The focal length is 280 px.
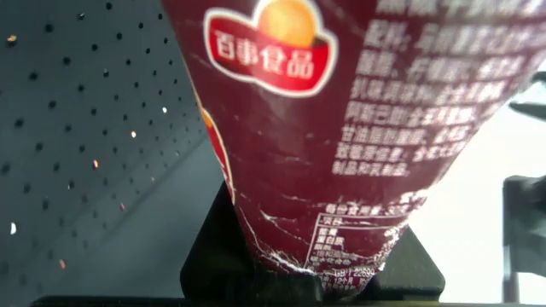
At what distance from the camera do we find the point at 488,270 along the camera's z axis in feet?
1.09

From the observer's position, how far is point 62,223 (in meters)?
0.30

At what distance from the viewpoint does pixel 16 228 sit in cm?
26.0

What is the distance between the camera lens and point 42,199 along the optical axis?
0.881ft

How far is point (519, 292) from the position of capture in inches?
12.26

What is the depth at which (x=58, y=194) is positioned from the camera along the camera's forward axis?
281mm

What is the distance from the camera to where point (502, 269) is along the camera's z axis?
0.34m
